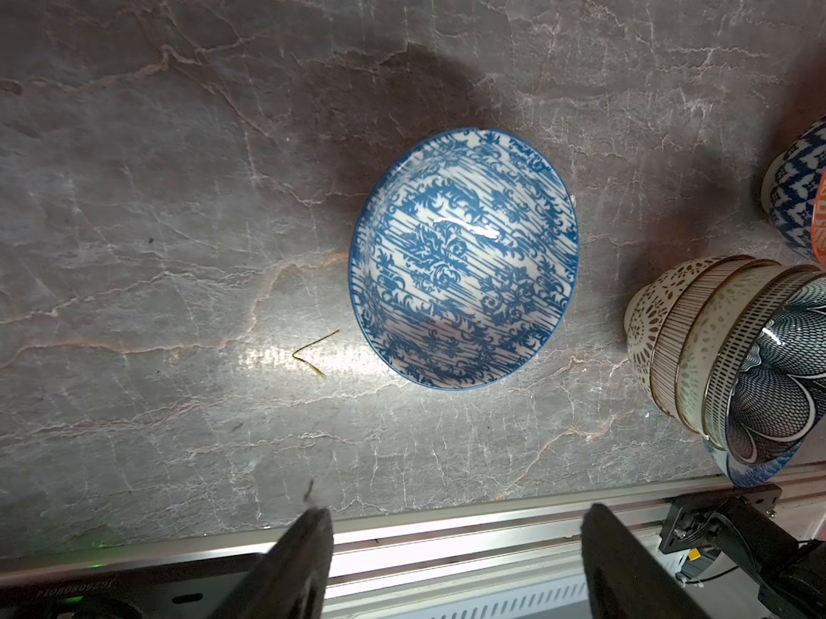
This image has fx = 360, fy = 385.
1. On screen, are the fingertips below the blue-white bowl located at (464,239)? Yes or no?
yes
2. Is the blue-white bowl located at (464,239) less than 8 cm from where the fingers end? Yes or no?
no
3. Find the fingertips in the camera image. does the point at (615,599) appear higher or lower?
lower
